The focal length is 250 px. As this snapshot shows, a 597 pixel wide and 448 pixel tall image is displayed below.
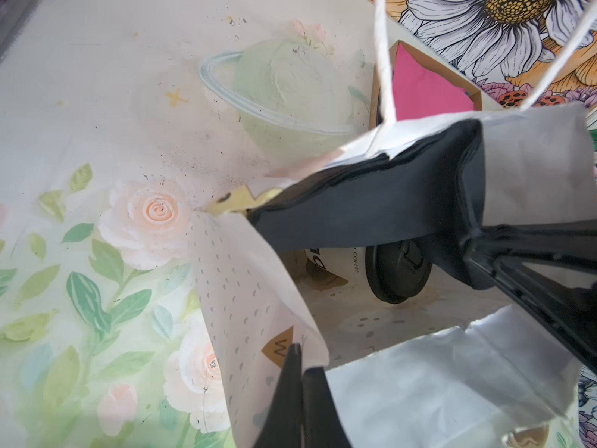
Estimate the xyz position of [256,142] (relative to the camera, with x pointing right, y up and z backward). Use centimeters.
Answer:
(-5.6, 10.5, -33.9)

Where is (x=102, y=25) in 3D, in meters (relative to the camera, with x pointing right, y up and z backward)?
(-0.223, 0.212, -0.283)

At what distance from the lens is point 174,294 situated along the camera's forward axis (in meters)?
0.283

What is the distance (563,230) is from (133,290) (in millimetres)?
342

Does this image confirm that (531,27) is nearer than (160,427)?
No

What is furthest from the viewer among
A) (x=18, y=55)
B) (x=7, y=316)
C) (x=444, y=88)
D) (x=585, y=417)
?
(x=585, y=417)

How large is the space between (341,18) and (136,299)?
0.498m

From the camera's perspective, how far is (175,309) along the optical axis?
0.282 m

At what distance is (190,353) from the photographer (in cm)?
28.3

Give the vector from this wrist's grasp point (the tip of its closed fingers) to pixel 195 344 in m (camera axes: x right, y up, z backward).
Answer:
(-0.116, -0.077, -0.189)

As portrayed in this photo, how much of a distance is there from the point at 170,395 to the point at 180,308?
0.268 ft

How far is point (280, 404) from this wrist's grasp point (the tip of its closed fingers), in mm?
30

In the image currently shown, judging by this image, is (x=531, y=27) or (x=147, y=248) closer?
(x=147, y=248)

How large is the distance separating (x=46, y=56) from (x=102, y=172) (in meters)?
0.124

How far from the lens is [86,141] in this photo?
0.266m

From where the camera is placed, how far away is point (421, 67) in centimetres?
41.8

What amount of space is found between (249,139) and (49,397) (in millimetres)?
316

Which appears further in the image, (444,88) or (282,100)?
(444,88)

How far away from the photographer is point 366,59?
0.434 meters

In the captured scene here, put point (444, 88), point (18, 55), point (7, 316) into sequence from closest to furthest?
point (7, 316), point (18, 55), point (444, 88)

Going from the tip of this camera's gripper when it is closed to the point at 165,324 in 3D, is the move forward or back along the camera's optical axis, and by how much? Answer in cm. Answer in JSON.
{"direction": "forward", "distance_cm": 18.0}

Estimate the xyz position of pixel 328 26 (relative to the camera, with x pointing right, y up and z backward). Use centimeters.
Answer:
(5.1, 31.0, -41.0)

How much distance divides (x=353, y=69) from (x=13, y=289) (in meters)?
0.501

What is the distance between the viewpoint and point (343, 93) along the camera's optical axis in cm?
40.6

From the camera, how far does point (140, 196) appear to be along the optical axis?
280mm

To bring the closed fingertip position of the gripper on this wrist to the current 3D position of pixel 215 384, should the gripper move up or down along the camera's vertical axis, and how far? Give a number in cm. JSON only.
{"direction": "down", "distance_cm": 12.1}

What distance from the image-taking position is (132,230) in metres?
0.274
